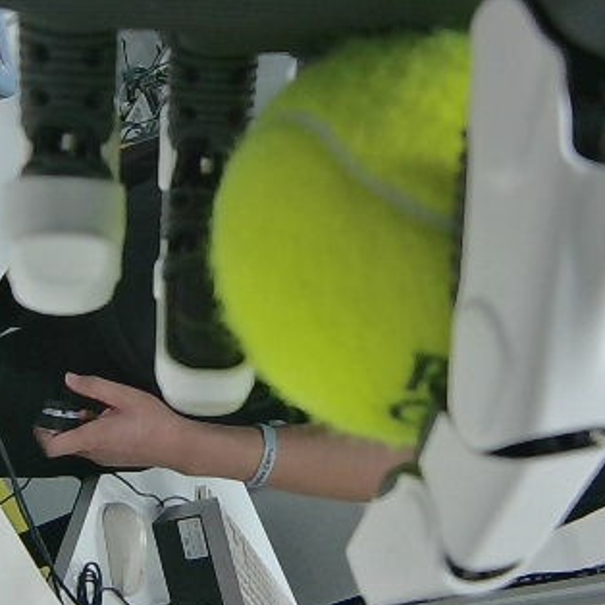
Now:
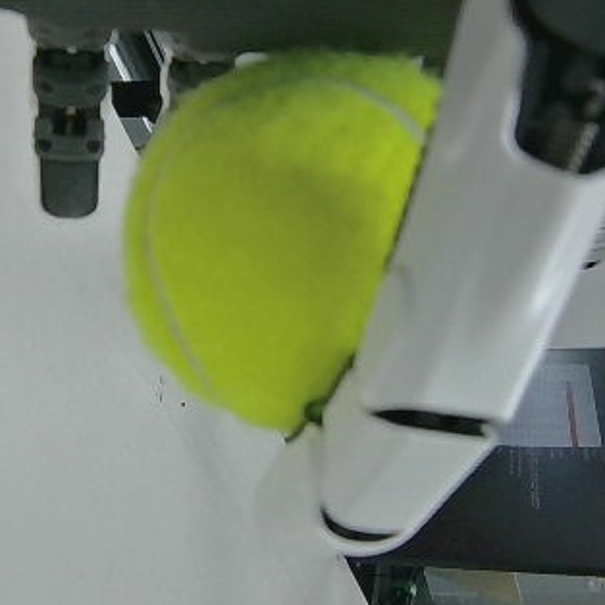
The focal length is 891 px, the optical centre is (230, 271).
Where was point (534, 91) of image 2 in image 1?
on the gripper
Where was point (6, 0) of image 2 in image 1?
on the gripper
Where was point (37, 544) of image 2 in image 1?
out of view
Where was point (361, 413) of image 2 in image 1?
on the gripper
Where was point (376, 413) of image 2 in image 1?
on the gripper
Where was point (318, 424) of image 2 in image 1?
on the gripper
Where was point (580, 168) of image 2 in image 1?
on the gripper
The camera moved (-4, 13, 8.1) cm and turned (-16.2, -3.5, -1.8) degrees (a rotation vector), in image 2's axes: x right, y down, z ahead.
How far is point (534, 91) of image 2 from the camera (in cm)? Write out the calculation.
Match in image 1: it moves with the camera, so can't triangulate
Depth by eye ≈ 7.3 cm
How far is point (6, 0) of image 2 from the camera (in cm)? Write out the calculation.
Match in image 1: it moves with the camera, so can't triangulate
Depth by eye ≈ 10.0 cm
